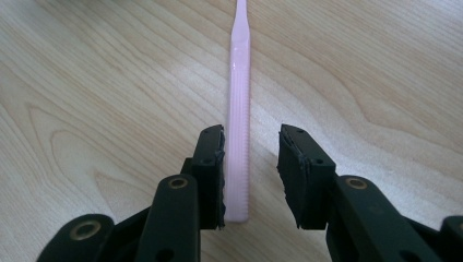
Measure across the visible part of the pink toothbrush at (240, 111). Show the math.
Physical span ≈ 1.2 cm
Edges: (229, 111), (248, 111)
Span in the image = 248 − 229 = 19 px
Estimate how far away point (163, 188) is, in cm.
6.7
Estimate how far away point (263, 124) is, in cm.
13.7
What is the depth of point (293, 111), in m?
0.138
